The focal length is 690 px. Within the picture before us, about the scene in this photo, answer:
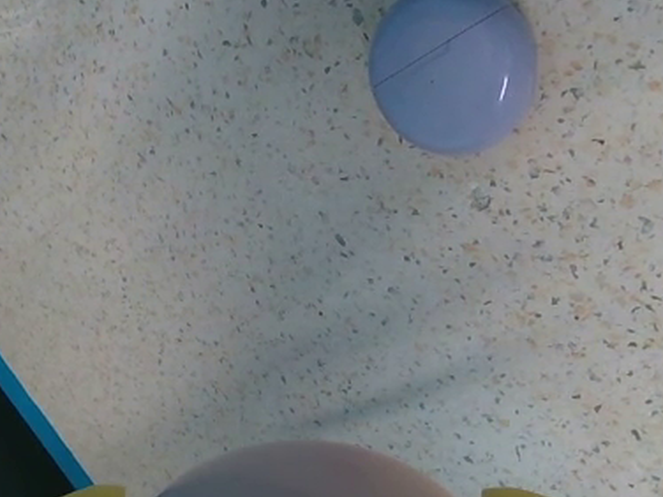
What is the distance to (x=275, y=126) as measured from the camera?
267 millimetres

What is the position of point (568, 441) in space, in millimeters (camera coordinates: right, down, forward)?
(85, 70, 250)

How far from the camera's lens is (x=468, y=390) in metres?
0.27

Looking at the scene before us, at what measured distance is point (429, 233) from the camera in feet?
0.81

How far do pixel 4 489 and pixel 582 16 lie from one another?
59.5 centimetres

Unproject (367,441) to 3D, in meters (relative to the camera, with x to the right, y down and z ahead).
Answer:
(0.017, 0.090, 0.318)

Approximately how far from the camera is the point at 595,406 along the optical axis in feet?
0.78

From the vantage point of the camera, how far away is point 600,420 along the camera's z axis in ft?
0.78

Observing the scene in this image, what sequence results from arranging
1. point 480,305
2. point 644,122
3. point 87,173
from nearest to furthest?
1. point 644,122
2. point 480,305
3. point 87,173

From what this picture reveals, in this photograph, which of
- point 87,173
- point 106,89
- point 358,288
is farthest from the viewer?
point 87,173

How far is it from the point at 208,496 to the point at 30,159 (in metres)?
0.35

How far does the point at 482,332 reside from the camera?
0.25 m

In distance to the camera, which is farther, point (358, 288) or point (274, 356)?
point (274, 356)

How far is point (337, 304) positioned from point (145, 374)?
0.18m

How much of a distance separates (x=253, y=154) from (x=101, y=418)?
11.54 inches

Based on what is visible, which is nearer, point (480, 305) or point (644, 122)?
point (644, 122)

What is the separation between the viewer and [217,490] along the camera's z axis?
0.268 ft

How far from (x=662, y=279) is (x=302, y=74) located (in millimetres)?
136

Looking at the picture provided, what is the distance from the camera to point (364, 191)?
25.5cm

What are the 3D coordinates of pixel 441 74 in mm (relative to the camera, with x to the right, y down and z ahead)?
(30, -48, 195)

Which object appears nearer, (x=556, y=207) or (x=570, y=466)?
(x=556, y=207)

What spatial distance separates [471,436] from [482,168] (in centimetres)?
11.5

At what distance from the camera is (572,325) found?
22.9 centimetres
